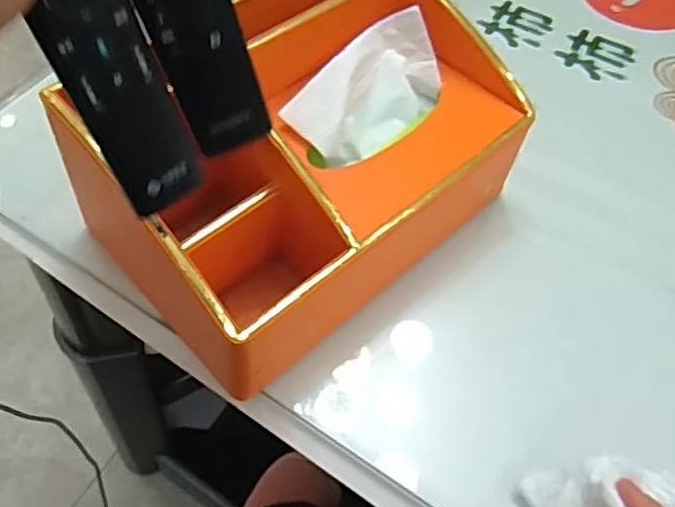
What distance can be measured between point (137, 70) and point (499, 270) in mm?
469

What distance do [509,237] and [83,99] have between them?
47.9 centimetres

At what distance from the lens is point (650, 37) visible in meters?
0.646

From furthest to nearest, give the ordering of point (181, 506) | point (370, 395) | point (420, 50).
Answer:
point (181, 506) > point (370, 395) > point (420, 50)

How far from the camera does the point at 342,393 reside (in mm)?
677

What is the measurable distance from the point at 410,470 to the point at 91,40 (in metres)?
0.543

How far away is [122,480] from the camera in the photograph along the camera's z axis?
1.020 metres

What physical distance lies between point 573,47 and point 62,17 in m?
0.525

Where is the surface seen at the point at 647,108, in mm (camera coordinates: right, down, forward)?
(269, -129, 597)

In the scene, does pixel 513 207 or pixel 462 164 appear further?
pixel 513 207

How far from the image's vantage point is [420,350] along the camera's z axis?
0.675 m

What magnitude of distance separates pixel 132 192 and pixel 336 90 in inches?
7.20

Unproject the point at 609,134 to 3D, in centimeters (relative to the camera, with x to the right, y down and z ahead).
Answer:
(24.2, -10.9, 61.0)

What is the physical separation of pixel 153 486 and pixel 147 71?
2.971 ft

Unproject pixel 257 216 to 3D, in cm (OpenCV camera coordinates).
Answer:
(-5.0, -2.3, 39.6)

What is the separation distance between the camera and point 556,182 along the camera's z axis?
631 mm

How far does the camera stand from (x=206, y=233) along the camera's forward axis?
37.7cm

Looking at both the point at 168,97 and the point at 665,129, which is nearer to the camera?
the point at 168,97

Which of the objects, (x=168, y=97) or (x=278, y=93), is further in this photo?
(x=278, y=93)

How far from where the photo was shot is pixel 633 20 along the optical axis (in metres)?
0.663

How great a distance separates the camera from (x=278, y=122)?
0.423 m

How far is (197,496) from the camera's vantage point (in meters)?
1.031

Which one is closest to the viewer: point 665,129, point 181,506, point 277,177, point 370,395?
point 277,177
